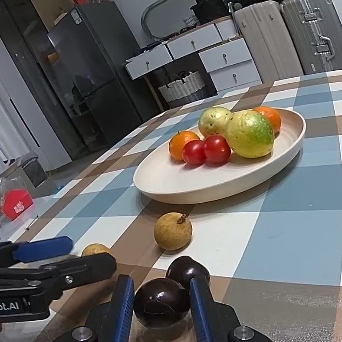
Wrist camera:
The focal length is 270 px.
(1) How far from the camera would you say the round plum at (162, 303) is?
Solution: About 11.3 centimetres.
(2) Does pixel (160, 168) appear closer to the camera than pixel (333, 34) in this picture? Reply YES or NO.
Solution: YES
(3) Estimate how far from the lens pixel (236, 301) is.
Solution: 13.2 centimetres or so.
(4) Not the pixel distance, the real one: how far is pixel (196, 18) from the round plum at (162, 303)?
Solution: approx 214.5 centimetres
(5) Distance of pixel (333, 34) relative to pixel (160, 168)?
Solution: roughly 161.2 centimetres
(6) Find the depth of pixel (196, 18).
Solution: Pixel (196, 18) sits about 183.5 centimetres away.
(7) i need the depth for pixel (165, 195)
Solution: Roughly 22.7 centimetres.
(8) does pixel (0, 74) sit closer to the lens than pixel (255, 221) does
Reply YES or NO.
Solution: NO
